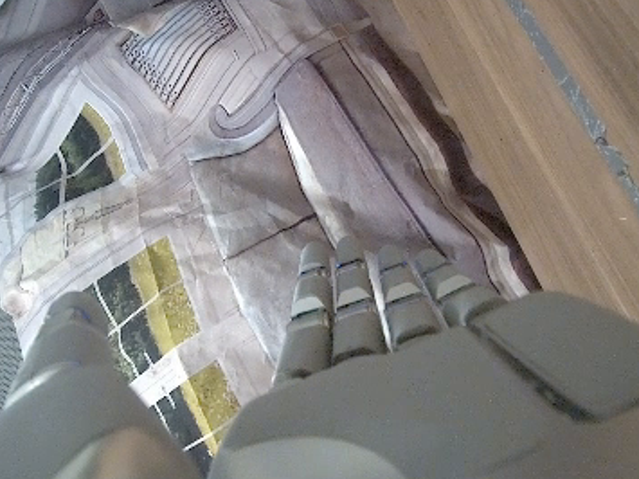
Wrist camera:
**Question:** Out of pixel <411, 197> and pixel <2, 368>, which is closer in?
1) pixel <2, 368>
2) pixel <411, 197>
**Answer:** 2) pixel <411, 197>

**Question:** Tell me the distance from the viewpoint to pixel <609, 53>.
1) 79 millimetres
2) 419 millimetres
3) 240 millimetres
4) 137 millimetres
**Answer:** 3) 240 millimetres

**Question:** Q: distance between pixel <470, 198> and pixel <272, 135>?
1) 310 millimetres
2) 3019 millimetres
3) 662 millimetres
4) 1413 millimetres
**Answer:** 1) 310 millimetres

